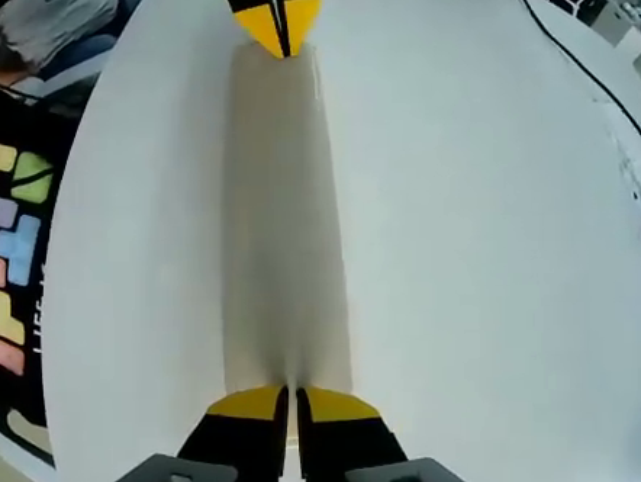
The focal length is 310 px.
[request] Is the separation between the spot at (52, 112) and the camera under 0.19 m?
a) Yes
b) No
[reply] b)
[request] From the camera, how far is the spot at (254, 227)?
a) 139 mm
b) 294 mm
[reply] a)
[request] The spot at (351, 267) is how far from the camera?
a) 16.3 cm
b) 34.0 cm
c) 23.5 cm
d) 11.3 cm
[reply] a)
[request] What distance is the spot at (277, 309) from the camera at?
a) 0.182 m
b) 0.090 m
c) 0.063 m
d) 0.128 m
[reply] d)
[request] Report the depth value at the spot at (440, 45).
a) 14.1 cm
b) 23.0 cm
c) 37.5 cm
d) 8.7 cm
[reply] b)
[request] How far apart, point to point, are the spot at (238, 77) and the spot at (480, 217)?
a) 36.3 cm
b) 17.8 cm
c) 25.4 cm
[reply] b)
